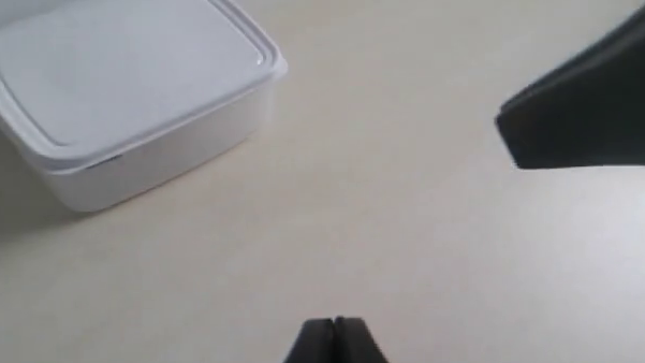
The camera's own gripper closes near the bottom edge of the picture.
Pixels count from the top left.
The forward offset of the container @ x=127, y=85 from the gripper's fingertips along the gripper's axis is 0.251 m.
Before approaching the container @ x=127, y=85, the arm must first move 0.132 m to the left and 0.031 m up.
